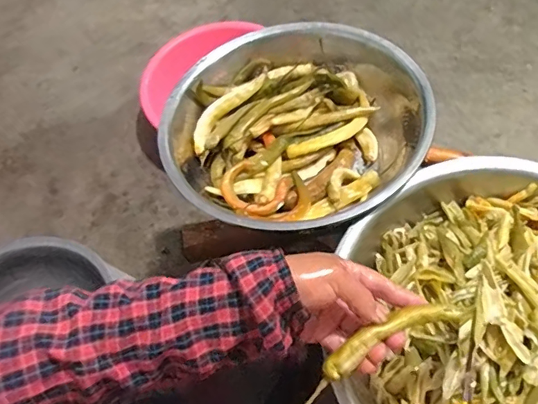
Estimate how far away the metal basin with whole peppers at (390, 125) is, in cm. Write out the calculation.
Edges: (158, 127), (435, 127)
True size ≈ 36.7 cm
Apparent size = 435 − 158 = 277 px
Focal length ≈ 480 px
Depth = focal length × true size ÷ apparent size = 480 × 36.7 ÷ 277 = 63.6 cm
